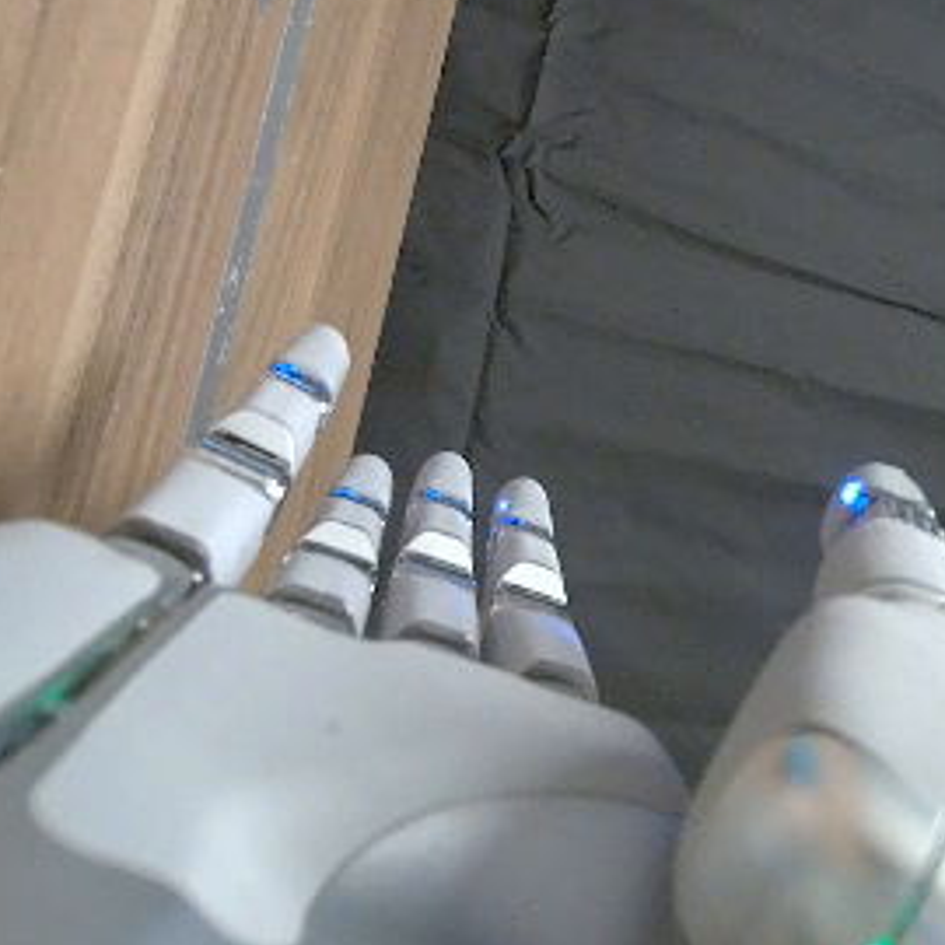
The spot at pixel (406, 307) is 0.000 m above the table.
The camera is 0.104 m above the table.
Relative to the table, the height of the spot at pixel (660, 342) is 0.205 m.
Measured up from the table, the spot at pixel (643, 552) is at 0.226 m.
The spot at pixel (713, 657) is 0.306 m above the table.
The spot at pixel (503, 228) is 0.058 m above the table.
